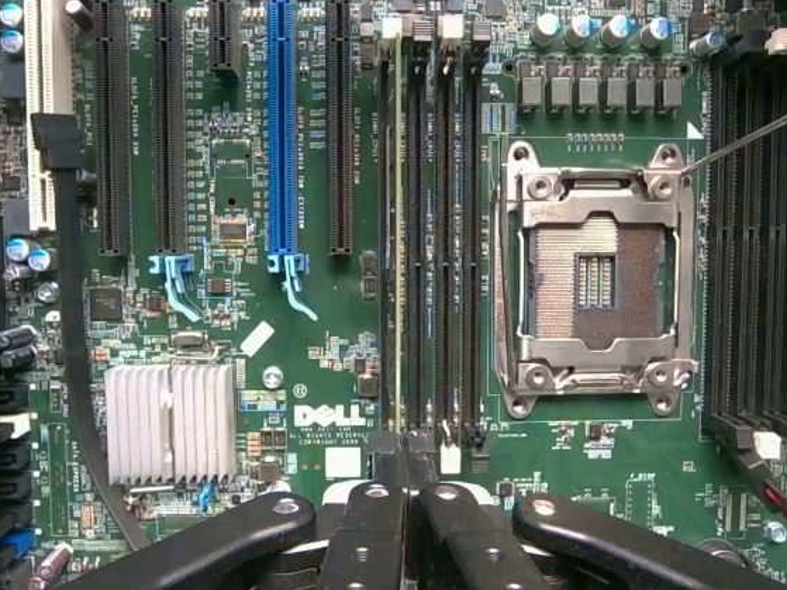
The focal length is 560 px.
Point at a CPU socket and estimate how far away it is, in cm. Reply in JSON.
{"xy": [593, 272], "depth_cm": 20.7}
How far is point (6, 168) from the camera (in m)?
0.201
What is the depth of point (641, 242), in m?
0.206
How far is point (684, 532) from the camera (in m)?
0.215
